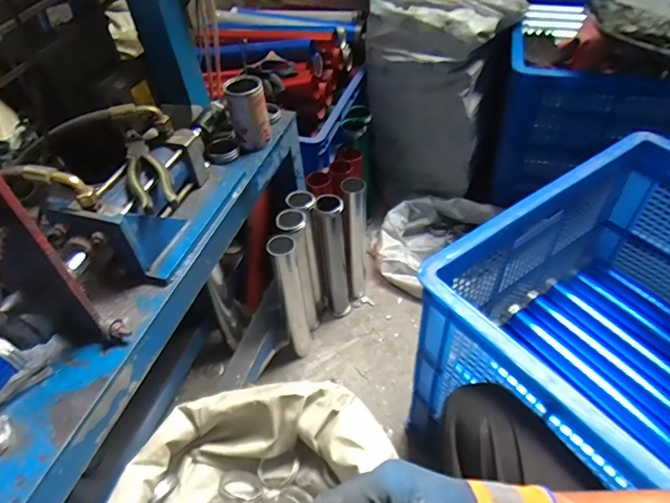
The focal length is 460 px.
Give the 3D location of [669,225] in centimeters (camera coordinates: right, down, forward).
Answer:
(59.1, -4.6, 82.1)

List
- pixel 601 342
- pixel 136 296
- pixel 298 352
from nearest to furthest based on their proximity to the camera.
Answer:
pixel 136 296, pixel 601 342, pixel 298 352

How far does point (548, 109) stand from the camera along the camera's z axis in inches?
40.63

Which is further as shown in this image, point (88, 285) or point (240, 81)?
point (240, 81)

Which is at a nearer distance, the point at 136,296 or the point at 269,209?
the point at 136,296

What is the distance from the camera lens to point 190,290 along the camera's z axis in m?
0.664

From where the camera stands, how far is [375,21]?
1.147 meters

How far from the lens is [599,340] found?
2.828ft

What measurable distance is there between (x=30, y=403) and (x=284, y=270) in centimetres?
48.1

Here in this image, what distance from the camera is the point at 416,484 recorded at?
1.083ft

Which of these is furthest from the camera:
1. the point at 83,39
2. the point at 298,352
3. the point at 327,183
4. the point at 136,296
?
the point at 298,352

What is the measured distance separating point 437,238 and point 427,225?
4.6cm

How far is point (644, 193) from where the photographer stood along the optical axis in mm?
829

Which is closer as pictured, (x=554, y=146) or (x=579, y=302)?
(x=579, y=302)

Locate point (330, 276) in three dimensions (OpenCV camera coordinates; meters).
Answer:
(-0.011, 0.060, 1.107)

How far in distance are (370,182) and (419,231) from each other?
21.6cm

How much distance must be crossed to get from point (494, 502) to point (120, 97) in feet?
2.512

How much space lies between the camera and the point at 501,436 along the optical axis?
1.742 feet

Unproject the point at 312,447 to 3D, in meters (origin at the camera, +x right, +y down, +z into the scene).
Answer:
(-0.029, 0.257, 0.609)

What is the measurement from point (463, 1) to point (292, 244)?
712 mm

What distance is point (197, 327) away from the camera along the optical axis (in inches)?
39.57

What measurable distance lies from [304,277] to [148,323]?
472 mm

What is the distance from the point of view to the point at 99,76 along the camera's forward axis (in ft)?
2.428
